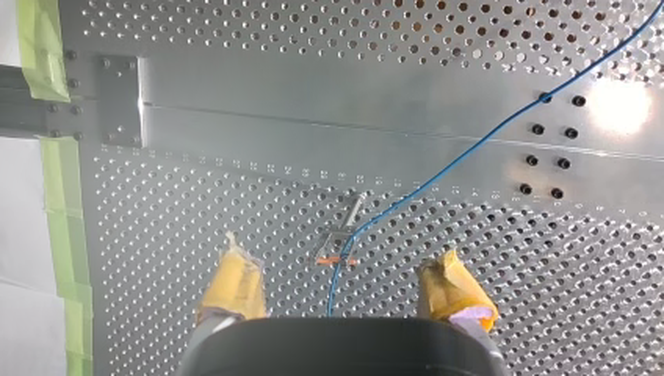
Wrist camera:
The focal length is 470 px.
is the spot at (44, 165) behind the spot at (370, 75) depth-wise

yes

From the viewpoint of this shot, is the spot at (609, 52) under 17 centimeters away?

no

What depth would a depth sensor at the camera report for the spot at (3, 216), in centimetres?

about 60.5 centimeters

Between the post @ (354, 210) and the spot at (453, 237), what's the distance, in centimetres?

about 11.6 centimeters

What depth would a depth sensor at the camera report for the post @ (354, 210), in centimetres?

about 47.2 centimeters

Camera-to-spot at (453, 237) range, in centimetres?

about 50.5 centimeters

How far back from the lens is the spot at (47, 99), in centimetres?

about 54.2 centimeters

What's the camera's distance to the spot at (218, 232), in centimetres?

about 55.4 centimeters

